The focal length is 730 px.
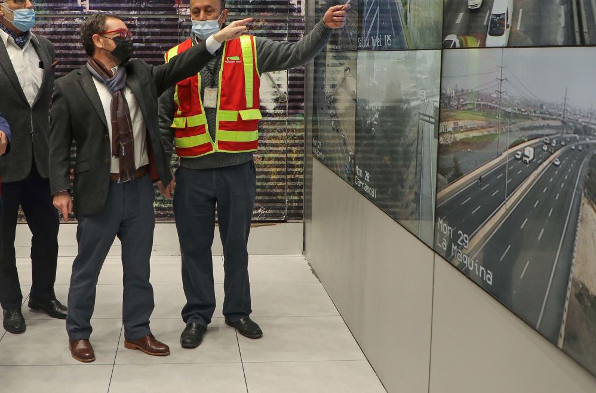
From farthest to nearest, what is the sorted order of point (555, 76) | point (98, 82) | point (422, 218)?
point (98, 82), point (422, 218), point (555, 76)

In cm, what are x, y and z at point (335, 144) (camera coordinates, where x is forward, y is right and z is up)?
(414, 21, 29)

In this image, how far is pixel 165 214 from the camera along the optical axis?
5.13 metres

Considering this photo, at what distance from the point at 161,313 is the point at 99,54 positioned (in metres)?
1.52

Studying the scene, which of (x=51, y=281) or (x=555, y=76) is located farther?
(x=51, y=281)

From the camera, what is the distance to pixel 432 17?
248cm

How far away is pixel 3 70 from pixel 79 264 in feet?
3.36

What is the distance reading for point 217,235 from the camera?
5.18 meters

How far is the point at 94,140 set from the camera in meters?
3.17

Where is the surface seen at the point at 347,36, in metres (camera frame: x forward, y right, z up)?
(3.74, 0.25, 0.82)

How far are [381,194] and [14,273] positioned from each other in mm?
1977

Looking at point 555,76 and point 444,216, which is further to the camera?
point 444,216

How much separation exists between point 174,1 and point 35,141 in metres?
1.79

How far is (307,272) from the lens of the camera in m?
4.88

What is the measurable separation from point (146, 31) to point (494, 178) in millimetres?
3464

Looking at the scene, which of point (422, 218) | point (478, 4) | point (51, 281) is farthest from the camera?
point (51, 281)

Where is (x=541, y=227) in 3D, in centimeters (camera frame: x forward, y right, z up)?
(175, 55, -7)

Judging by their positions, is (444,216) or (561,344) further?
(444,216)

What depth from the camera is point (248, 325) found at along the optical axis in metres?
3.74

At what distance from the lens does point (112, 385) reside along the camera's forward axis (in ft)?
10.3

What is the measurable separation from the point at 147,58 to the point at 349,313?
2.28m

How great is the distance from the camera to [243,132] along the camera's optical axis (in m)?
3.49

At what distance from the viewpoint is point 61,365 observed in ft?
10.9
